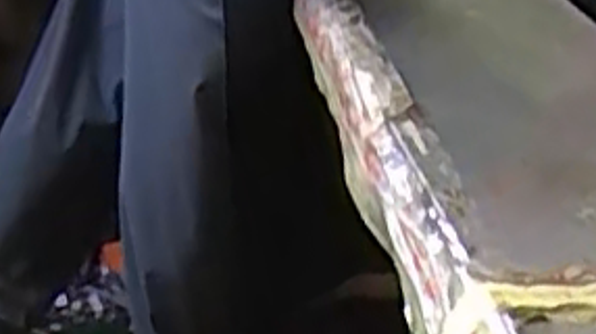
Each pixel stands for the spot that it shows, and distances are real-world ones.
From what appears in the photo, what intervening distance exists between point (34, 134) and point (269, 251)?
1.091ft

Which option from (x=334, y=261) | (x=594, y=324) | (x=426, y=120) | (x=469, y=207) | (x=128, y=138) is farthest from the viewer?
(x=334, y=261)

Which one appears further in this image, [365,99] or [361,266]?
[361,266]

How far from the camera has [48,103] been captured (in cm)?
148.1

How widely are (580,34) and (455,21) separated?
0.460ft

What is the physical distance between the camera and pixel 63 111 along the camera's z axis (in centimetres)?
148.0

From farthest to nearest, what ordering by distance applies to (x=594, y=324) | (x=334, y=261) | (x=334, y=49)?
(x=334, y=261), (x=334, y=49), (x=594, y=324)

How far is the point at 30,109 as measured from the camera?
1494 mm

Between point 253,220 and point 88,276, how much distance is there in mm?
480

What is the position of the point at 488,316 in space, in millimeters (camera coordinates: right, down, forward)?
(99, 77, 634)

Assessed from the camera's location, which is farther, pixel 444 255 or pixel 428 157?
pixel 428 157

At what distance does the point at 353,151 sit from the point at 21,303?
75.0 centimetres

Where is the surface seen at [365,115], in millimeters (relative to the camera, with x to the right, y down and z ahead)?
(49, -37, 873)

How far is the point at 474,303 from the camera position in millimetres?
649

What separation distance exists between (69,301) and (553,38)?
3.460ft

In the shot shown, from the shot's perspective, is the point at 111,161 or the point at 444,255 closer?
the point at 444,255

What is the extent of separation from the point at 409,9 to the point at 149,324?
0.45 m

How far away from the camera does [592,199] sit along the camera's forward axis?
0.79 m

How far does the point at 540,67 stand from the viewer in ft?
3.30

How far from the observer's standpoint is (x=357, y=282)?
5.340 ft

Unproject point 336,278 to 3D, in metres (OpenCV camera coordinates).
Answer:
(0.051, 0.148, 1.612)

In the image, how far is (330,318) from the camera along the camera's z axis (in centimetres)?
167.1

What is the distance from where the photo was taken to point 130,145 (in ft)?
4.69
